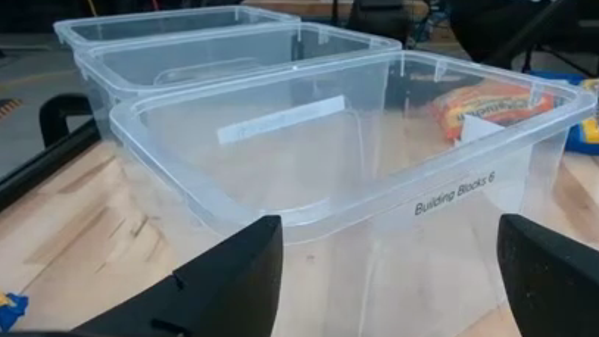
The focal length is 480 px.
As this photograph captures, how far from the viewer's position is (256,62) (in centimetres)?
56.8

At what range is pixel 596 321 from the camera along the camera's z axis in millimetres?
67

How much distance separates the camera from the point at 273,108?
36.8cm

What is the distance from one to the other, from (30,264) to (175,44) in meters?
0.24

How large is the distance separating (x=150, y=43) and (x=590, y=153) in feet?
1.77

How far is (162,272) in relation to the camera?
400 millimetres

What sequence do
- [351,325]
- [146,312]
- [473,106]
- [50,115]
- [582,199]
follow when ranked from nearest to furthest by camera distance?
1. [146,312]
2. [351,325]
3. [473,106]
4. [582,199]
5. [50,115]

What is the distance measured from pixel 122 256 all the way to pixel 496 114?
0.33 meters

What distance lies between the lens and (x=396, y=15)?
68.5 centimetres

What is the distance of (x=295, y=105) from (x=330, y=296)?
0.19m

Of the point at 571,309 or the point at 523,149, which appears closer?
the point at 571,309

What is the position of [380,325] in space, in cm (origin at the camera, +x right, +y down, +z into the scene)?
(4.4, 8.4, 25.3)

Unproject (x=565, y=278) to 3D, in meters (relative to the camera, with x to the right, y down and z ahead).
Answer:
(0.044, 0.018, 0.075)

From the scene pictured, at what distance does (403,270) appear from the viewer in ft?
0.80

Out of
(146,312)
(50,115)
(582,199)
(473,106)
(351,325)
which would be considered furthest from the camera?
(50,115)

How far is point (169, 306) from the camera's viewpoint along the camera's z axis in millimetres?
67

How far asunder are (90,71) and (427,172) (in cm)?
31.0

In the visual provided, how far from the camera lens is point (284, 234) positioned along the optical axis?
0.17m

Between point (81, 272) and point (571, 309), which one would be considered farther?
point (81, 272)

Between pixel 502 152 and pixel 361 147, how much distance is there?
0.21 metres

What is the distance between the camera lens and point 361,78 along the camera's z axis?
16.13 inches

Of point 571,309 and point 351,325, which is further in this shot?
point 351,325

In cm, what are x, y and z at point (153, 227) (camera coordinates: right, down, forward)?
(-13.5, 5.5, 46.5)
